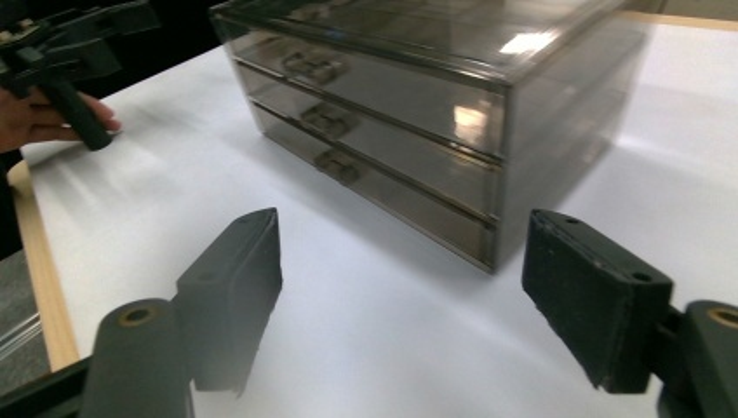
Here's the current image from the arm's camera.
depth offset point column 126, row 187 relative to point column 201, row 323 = 24.6 centimeters
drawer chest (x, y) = column 418, row 105
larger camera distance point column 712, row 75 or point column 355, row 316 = Point column 712, row 75
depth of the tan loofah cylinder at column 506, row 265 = Not in frame
